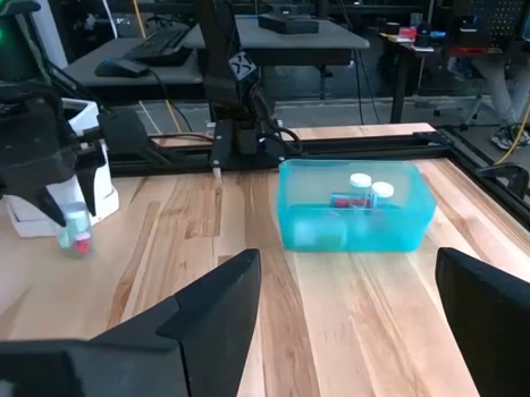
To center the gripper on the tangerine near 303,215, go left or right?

No tangerine visible

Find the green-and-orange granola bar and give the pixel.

Green-and-orange granola bar not found

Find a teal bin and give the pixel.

355,211

